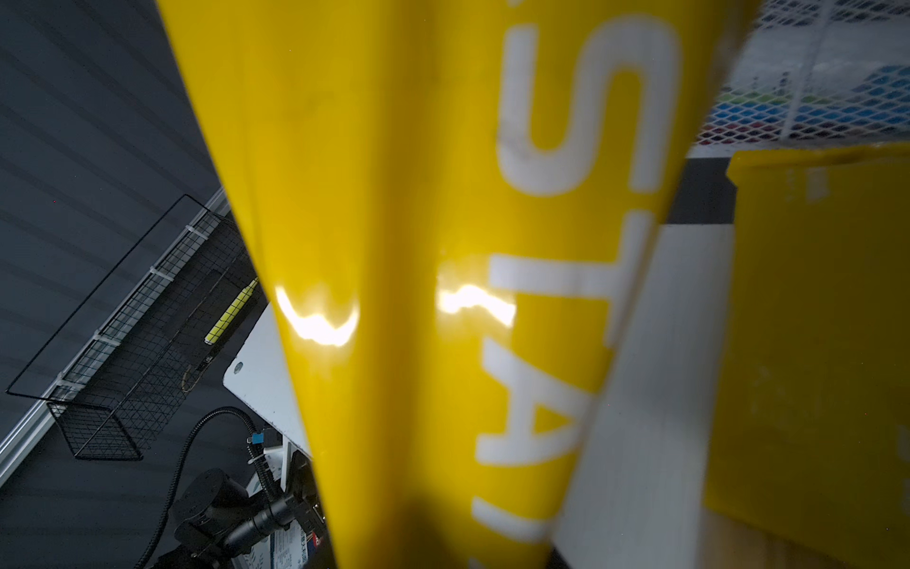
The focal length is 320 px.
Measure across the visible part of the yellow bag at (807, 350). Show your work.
Physical size ~ 14.2 cm
Opposite edges: (807, 151), (807, 546)
Size in pixels = 546 - 151 = 395 px
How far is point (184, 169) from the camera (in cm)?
58.1
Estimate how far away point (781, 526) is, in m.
0.098
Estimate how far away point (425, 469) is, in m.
0.059
